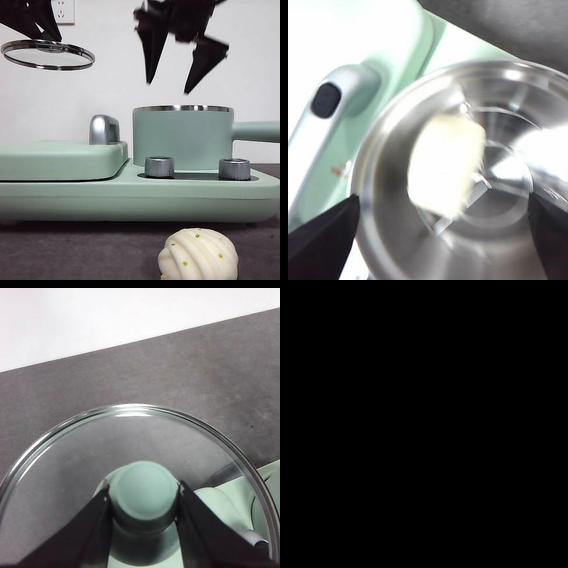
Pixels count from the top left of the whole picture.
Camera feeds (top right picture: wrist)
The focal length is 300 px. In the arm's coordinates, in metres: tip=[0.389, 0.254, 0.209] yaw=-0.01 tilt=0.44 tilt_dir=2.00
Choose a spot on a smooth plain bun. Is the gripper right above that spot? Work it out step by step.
Smooth plain bun: at (445, 163)
Where the gripper would land: (463, 183)
Gap right in the picture ≈ -0.010 m
Gap up in the picture ≈ 0.013 m
Picture right, in the arm's axes = (cos(yaw), sin(yaw)) = (cos(-0.01), sin(-0.01)) = (1.000, -0.010)
Picture up, in the arm's axes = (-sin(yaw), cos(yaw)) = (0.010, 1.000)
Move = gap right × picture right + gap up × picture up = -0.010 × (1.000, -0.010) + 0.013 × (0.010, 1.000) = (-0.010, 0.013) m
New position = tip + move = (0.389, 0.254) + (-0.010, 0.013) = (0.379, 0.267) m
Length of the move = √((-0.010)² + 0.013²) = 0.016 m
Lined up (within 0.02 m)? 0.016 < 0.02, so yes
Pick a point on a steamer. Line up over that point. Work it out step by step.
Steamer: at (491, 180)
Where the gripper would land: (463, 183)
Gap right in the picture ≈ 0.016 m
Gap up in the picture ≈ -0.001 m
Picture right, in the arm's axes = (cos(yaw), sin(yaw)) = (cos(-0.01), sin(-0.01)) = (1.000, -0.010)
Picture up, in the arm's axes = (-sin(yaw), cos(yaw)) = (0.010, 1.000)
Move = gap right × picture right + gap up × picture up = 0.016 × (1.000, -0.010) + (-0.001) × (0.010, 1.000) = (0.016, -0.001) m
New position = tip + move = (0.389, 0.254) + (0.016, -0.001) = (0.405, 0.253) m
Length of the move = √(0.016² + (-0.001)²) = 0.016 m
Already lined up (within 0.02 m)? 0.016 < 0.02, so yes
